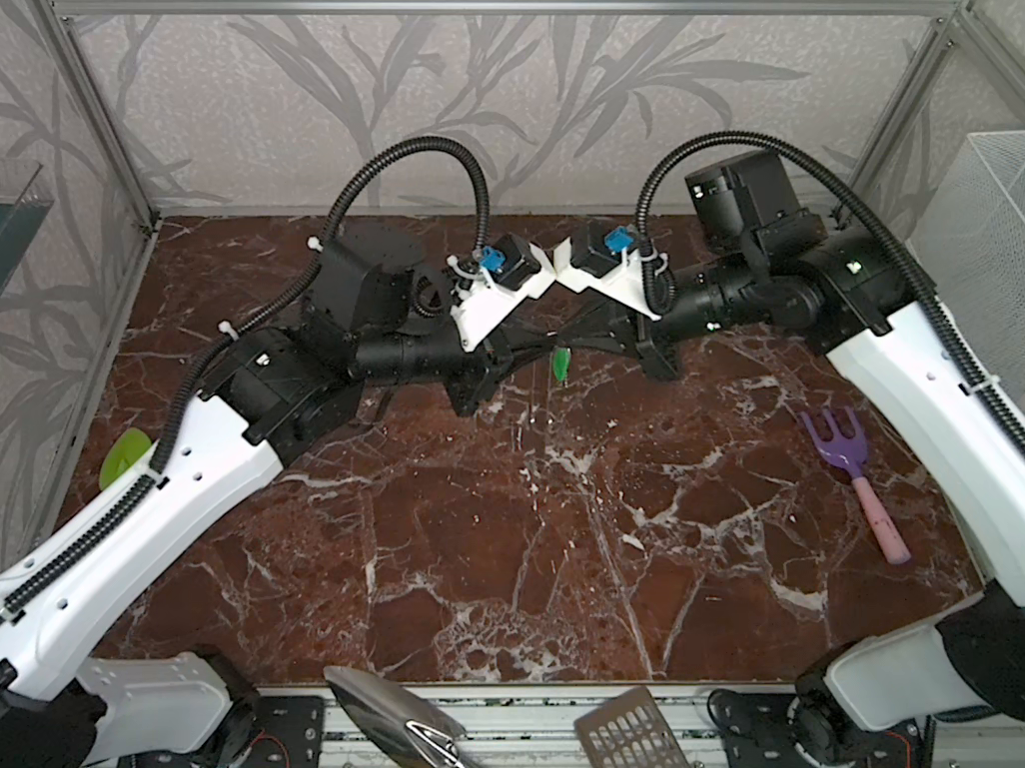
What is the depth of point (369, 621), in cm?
82.9
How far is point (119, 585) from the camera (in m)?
0.425
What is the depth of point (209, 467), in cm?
44.7
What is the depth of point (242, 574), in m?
0.864
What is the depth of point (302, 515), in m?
0.911
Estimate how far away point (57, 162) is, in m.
1.030
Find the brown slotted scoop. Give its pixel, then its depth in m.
(637, 756), 0.727 m
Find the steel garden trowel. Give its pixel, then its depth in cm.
(421, 739), 73.8 cm
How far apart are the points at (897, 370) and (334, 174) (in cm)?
94.4
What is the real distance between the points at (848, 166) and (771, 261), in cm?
82.6
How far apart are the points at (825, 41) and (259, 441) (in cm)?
97.6
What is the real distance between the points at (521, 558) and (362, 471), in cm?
22.9
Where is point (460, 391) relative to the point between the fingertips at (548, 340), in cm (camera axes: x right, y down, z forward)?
-7.8, 3.6, -6.0
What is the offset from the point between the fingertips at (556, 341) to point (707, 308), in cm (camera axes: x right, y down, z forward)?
10.5, -3.3, -9.0
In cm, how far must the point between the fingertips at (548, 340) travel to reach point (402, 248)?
19.4
